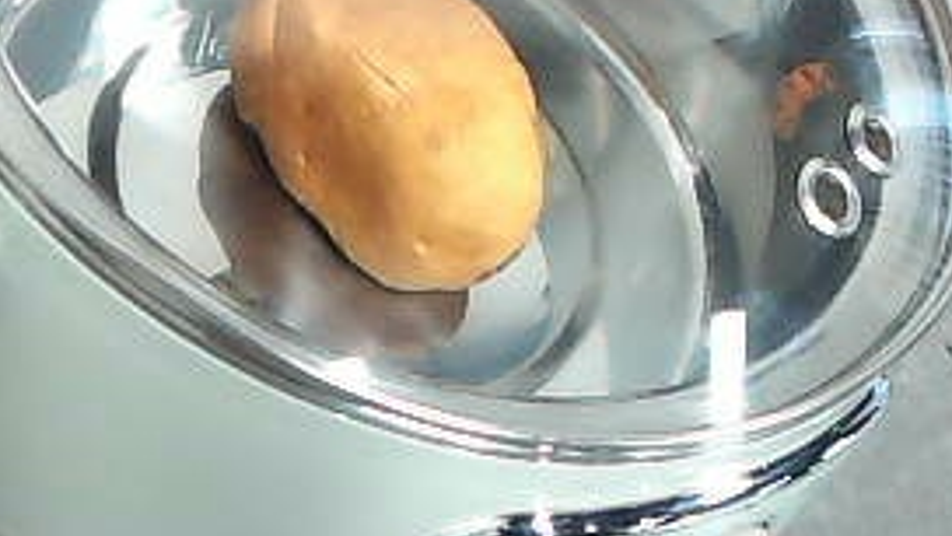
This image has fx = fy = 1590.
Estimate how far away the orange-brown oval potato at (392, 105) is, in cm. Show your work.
True span ≈ 6.3 cm
Opposite edges: (292, 194), (489, 21)
Span in pixels = √((489 - 292)² + (194 - 21)²) = 262 px
Depth = focal length × true span / span in pixels = 1590 × 6.3 / 262 = 38.2 cm
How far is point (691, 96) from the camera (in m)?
0.436
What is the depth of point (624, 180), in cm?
44.3
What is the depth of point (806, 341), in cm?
31.6
